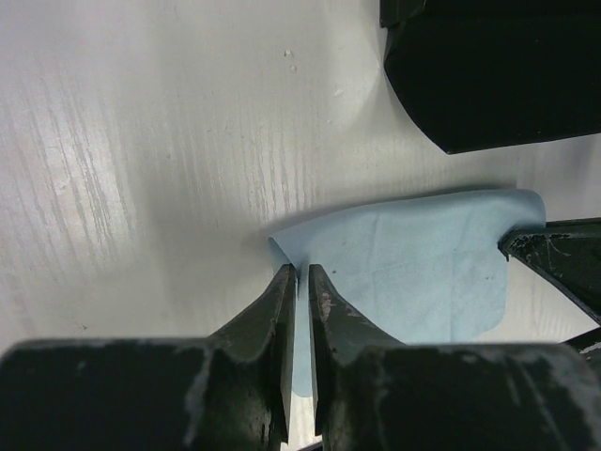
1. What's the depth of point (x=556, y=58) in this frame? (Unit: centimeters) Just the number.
17.9
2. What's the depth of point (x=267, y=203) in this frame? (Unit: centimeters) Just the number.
15.1
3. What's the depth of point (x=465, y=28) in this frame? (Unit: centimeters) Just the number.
15.8
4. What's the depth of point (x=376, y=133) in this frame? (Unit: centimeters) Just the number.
16.1
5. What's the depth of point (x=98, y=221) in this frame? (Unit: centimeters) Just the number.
12.9
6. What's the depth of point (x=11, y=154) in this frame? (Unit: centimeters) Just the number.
11.5
